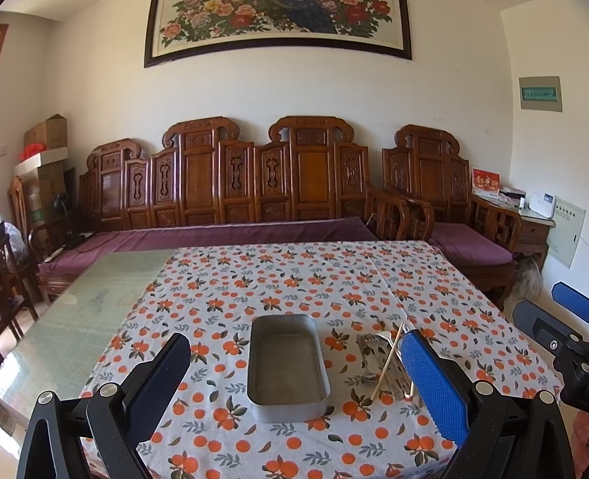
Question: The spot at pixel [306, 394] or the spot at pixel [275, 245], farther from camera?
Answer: The spot at pixel [275, 245]

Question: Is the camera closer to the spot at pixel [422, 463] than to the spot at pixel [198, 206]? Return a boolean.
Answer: True

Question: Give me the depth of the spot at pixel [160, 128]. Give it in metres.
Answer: 1.48 metres

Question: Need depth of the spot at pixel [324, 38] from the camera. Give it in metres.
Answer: 1.31 metres

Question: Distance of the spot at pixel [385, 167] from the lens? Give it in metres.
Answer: 1.56 metres

